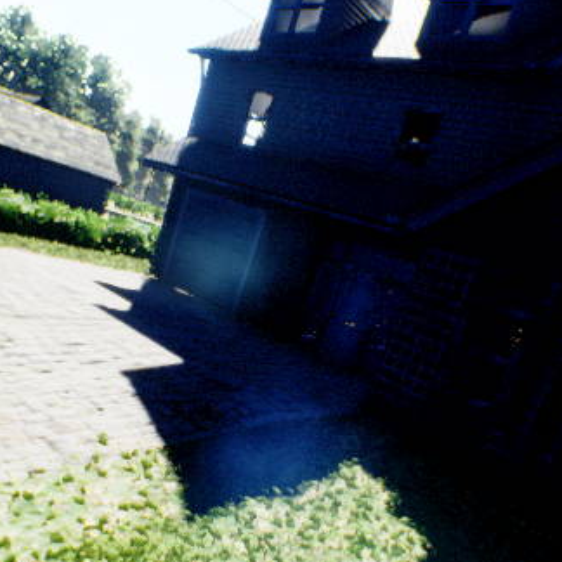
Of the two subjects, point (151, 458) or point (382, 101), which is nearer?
point (151, 458)

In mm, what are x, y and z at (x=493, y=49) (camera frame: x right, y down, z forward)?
(4307, -4642, 12451)

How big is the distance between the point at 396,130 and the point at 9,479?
1110 cm

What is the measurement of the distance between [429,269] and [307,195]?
4.44 metres

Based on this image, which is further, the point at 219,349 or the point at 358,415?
the point at 219,349

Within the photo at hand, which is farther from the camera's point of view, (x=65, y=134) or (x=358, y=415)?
(x=65, y=134)

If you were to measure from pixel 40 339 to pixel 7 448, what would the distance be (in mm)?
3498

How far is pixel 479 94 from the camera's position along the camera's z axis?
1224 cm

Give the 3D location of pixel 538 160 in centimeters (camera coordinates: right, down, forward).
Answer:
(357, -162, 832)

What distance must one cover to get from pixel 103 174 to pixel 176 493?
1016 inches

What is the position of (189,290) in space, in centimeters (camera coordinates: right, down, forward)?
(-282, 37, 1689)

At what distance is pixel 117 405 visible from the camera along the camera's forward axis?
705 cm

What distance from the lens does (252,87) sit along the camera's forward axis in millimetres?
16351

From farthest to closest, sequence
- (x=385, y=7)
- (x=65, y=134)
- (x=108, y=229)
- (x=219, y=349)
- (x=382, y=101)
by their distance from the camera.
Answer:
(x=65, y=134), (x=108, y=229), (x=385, y=7), (x=382, y=101), (x=219, y=349)

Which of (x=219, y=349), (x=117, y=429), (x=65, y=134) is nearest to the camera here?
(x=117, y=429)

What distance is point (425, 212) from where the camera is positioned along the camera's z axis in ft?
30.3

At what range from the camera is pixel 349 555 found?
17.2ft

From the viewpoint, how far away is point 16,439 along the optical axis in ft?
18.3

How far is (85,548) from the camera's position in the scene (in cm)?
436

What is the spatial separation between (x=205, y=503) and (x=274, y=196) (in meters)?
8.85

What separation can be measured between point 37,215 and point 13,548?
21.7 m

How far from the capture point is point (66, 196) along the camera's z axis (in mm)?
27765

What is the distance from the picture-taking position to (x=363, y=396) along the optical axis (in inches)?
439
